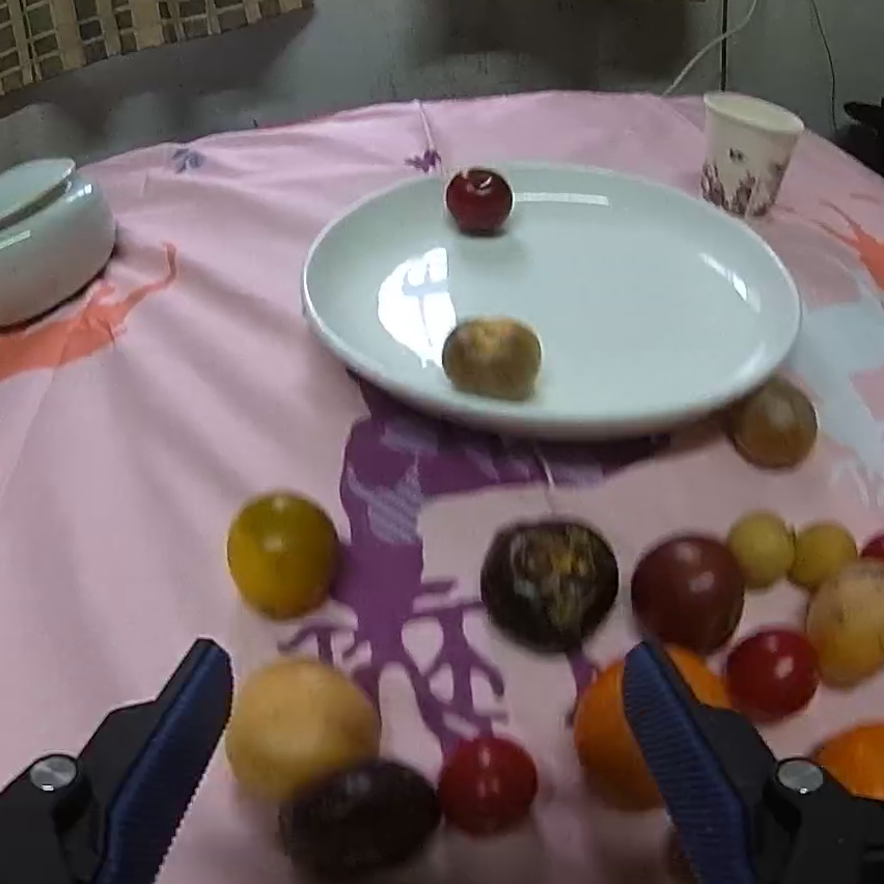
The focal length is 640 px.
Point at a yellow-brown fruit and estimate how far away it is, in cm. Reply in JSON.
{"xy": [493, 357], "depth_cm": 24.8}
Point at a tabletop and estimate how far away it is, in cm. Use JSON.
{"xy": [10, 547], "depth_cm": 23.8}
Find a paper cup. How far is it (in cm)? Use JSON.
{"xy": [752, 153], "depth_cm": 33.4}
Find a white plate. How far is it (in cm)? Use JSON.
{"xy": [633, 308], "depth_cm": 31.6}
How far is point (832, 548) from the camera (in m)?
0.194
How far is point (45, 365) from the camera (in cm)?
32.5
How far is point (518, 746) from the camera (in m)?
0.166
